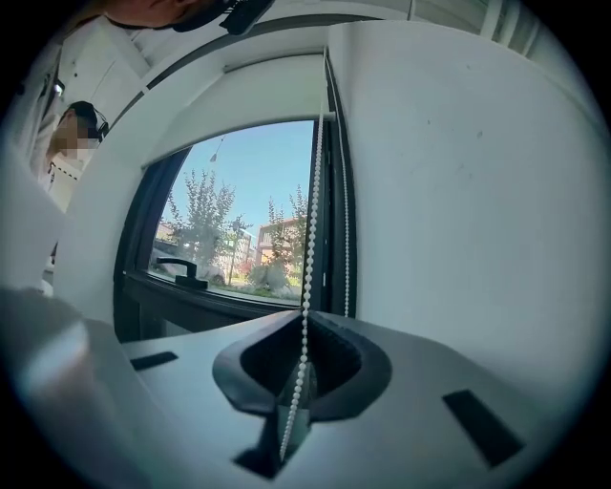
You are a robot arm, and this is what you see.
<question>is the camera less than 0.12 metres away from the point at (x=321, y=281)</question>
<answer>No.</answer>
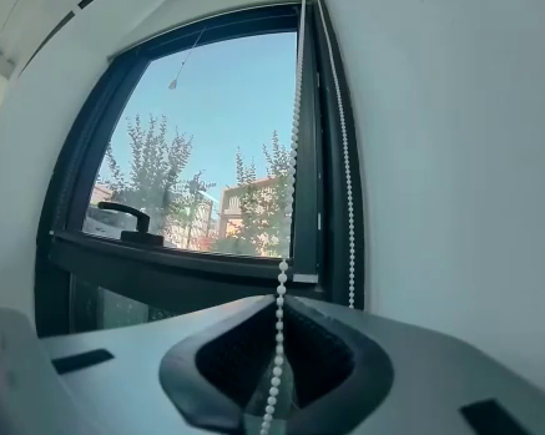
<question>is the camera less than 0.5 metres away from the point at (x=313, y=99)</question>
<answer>Yes.</answer>
